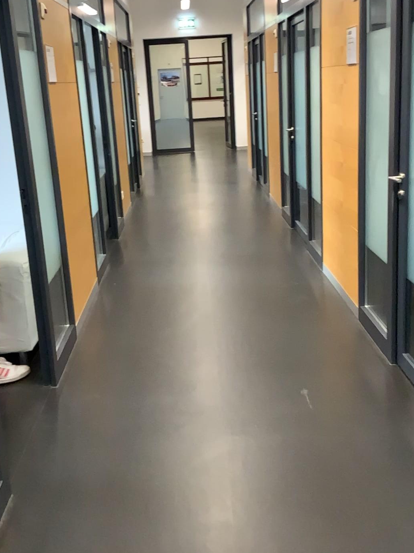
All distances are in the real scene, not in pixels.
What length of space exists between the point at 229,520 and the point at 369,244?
2.08 meters

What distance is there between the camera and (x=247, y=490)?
98.6 inches

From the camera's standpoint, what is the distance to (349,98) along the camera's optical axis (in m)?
3.92

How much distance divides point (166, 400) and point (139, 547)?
999 millimetres

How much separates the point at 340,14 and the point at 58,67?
185 centimetres

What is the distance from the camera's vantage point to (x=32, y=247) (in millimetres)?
3240

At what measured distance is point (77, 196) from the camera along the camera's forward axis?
164 inches

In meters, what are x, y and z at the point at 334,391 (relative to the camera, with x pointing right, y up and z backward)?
(0.63, -0.57, -3.21)

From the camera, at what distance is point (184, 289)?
4.82 metres

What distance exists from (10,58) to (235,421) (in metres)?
2.58

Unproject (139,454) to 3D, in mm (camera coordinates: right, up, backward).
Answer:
(-286, -753, -2768)

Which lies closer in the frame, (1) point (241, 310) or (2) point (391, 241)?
(2) point (391, 241)

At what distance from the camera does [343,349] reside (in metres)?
3.70

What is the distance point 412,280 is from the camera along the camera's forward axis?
11.2ft

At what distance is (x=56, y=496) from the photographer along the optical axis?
253 cm

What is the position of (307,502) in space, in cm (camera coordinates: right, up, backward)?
(37, -83, -242)

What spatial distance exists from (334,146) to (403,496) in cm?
261

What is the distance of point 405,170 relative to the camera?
315 cm

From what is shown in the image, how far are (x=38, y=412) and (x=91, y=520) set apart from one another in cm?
92
